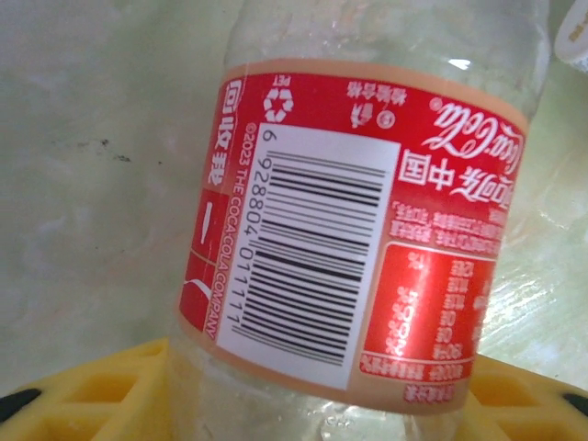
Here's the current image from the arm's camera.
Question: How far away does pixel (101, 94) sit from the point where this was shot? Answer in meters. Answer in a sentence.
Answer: Measured from the camera, pixel (101, 94) is 0.109 m away.

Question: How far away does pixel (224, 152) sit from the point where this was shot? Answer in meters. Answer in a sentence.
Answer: Measured from the camera, pixel (224, 152) is 0.063 m away.

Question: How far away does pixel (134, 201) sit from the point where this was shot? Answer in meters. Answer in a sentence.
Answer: Measured from the camera, pixel (134, 201) is 0.110 m away.

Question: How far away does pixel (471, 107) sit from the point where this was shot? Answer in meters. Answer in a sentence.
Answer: Measured from the camera, pixel (471, 107) is 0.053 m away.

